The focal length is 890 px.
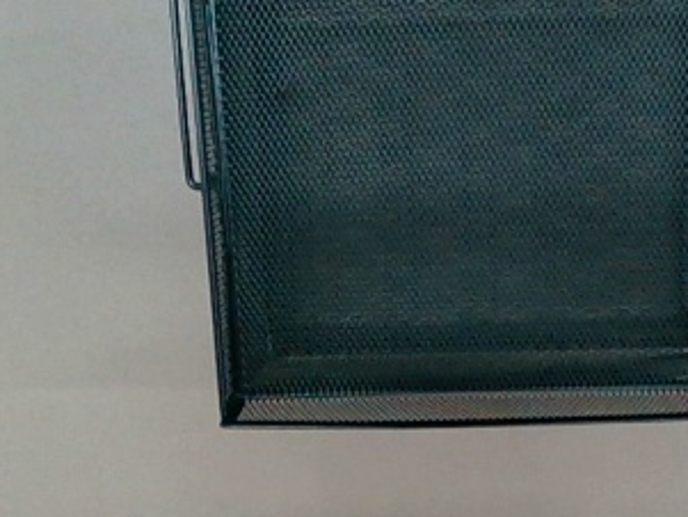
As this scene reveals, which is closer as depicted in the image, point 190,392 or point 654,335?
point 654,335

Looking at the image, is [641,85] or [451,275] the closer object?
[641,85]

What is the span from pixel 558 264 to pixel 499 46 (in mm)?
133

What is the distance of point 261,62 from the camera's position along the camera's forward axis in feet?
1.407

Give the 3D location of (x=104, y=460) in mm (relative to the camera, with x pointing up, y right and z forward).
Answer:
(-130, -152, 589)

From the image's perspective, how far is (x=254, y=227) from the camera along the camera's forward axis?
0.448m

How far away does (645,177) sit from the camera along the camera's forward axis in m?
0.506

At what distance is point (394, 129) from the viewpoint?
1.697 feet

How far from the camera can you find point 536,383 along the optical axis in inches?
16.32

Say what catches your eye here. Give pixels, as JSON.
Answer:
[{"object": "black two-tier mesh basket", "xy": [481, 184]}]

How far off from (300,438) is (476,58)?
10.24 inches

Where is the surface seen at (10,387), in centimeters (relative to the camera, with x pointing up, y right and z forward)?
(-8.2, -21.0, 58.6)

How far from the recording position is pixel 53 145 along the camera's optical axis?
0.548 m

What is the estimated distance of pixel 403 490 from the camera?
0.569m

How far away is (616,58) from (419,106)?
0.117 meters

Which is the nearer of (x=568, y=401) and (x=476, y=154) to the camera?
(x=568, y=401)

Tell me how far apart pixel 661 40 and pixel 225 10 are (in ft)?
0.828

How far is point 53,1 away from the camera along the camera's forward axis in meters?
0.531
